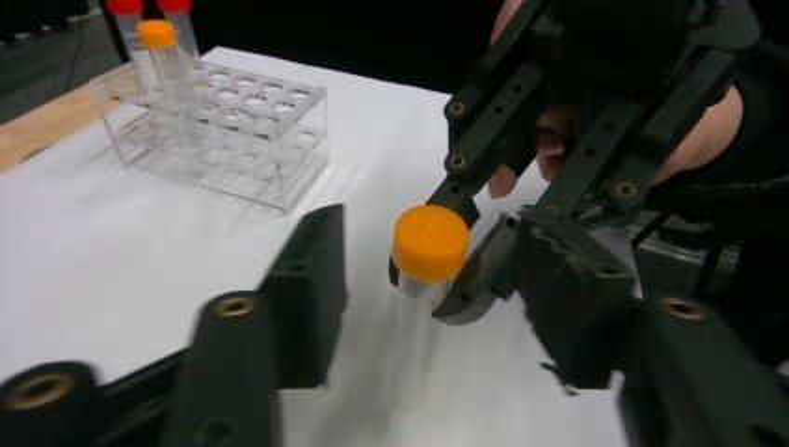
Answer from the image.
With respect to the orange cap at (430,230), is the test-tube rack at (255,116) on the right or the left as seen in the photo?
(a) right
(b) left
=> b
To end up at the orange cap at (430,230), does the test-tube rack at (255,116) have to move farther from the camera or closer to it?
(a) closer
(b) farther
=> a
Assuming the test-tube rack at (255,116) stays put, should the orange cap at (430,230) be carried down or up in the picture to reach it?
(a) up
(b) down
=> a
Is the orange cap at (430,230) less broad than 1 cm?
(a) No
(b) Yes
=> a
